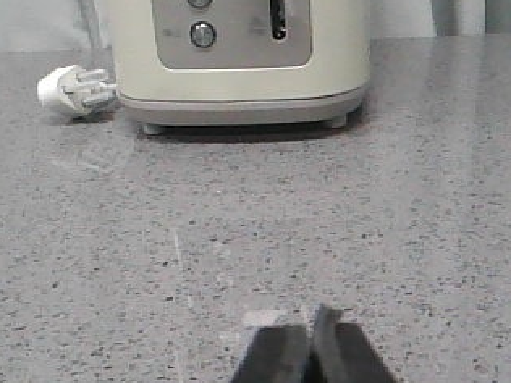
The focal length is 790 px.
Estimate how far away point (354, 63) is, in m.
0.44
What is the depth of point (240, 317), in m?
0.28
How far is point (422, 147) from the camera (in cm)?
43.1
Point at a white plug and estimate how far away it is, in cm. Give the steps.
Position in the image: (73, 91)
Endpoints: (76, 65), (76, 117)
Span in the image = 117 - 65 = 52 px
Real span: about 3.3 cm
Distance from the camera = focal length * real span / span in the image = 790 * 3.3 / 52 = 50.1 cm
